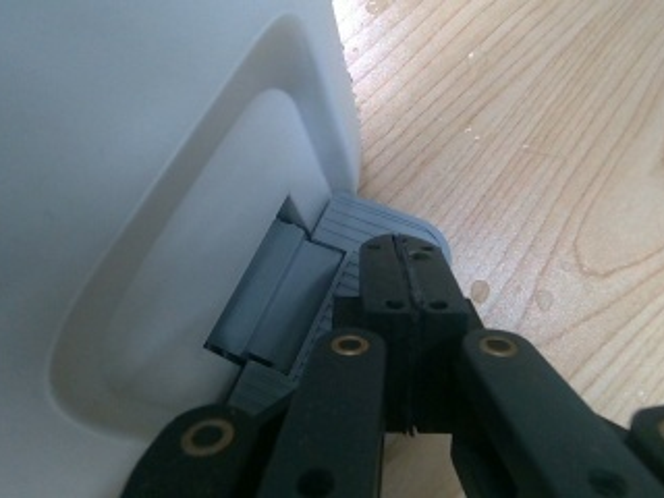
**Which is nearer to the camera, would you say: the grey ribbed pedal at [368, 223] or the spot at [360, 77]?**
When the grey ribbed pedal at [368, 223] and the spot at [360, 77] are compared by distance to the camera, the closer is the grey ribbed pedal at [368, 223].

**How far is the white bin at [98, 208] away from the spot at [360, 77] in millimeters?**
The straight-line distance between the white bin at [98, 208] and the spot at [360, 77] is 133 mm.

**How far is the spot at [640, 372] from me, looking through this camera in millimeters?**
In camera coordinates, the spot at [640, 372] has a depth of 104 mm.

